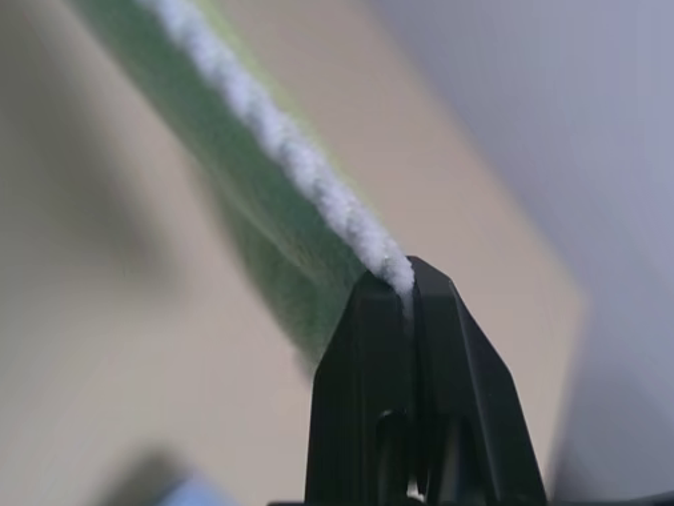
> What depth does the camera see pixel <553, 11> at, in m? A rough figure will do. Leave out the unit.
0.77
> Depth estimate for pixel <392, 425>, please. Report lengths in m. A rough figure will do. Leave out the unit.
0.08
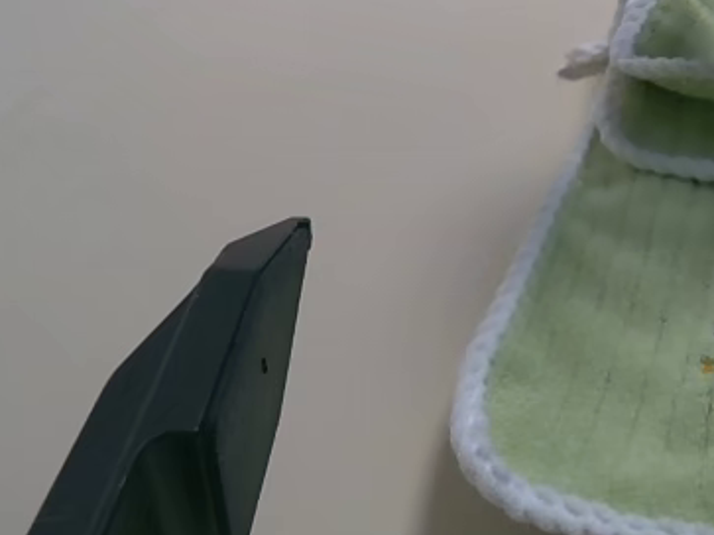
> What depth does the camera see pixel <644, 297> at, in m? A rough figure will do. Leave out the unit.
0.28
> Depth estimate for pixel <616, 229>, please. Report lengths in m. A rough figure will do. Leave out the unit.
0.31
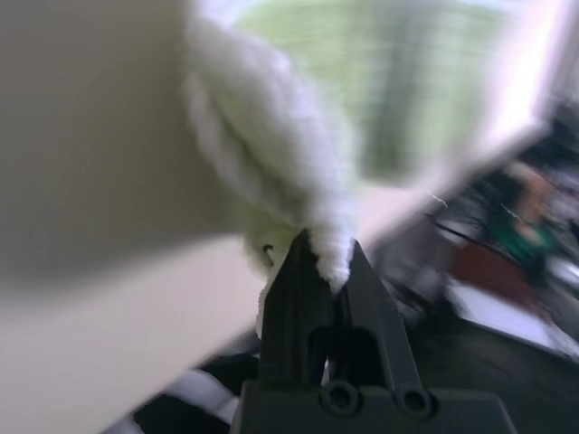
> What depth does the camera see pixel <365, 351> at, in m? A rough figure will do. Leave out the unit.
0.08
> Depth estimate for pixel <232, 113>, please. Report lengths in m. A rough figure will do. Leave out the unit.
0.11
